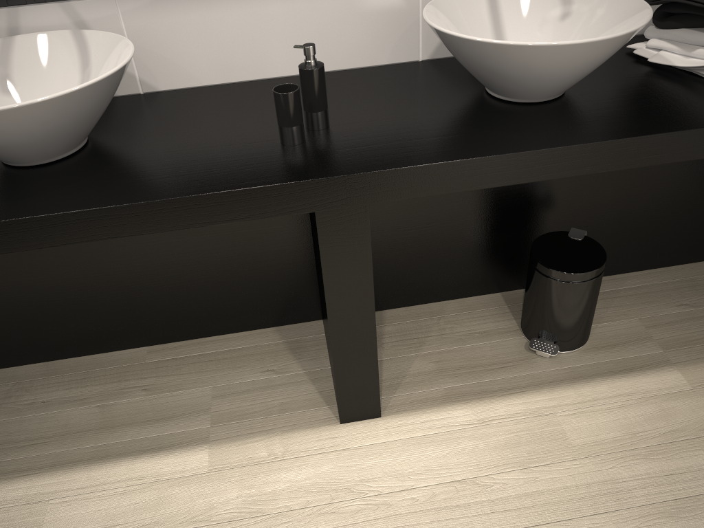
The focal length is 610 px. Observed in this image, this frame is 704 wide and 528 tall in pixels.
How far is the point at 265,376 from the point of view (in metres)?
2.01

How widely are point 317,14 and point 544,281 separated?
105 cm

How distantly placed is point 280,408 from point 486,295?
87cm

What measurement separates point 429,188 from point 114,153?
2.56 ft

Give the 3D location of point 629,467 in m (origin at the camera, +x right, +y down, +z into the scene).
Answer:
(0.75, 0.61, 1.66)

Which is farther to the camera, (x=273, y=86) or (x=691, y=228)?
(x=691, y=228)

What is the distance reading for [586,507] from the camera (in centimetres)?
157

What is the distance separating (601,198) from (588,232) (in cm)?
14

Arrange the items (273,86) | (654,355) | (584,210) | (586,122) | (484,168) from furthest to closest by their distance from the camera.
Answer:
(584,210) → (654,355) → (273,86) → (586,122) → (484,168)

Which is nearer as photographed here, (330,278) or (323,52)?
(330,278)

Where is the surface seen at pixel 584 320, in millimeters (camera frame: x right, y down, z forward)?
(739, 241, 1934)

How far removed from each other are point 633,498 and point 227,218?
1259 mm

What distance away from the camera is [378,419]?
6.03ft

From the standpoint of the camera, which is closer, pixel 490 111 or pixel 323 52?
pixel 490 111

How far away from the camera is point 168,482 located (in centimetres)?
171

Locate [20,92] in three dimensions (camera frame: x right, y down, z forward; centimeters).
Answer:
(-88, -40, 162)

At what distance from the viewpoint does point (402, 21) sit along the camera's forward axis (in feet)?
6.00

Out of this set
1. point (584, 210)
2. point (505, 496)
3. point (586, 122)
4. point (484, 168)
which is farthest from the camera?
point (584, 210)

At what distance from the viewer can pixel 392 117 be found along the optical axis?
158 cm

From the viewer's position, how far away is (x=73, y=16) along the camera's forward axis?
5.52ft

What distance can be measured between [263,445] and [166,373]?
47 centimetres

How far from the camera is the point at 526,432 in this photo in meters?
1.77

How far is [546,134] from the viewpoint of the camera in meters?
1.44
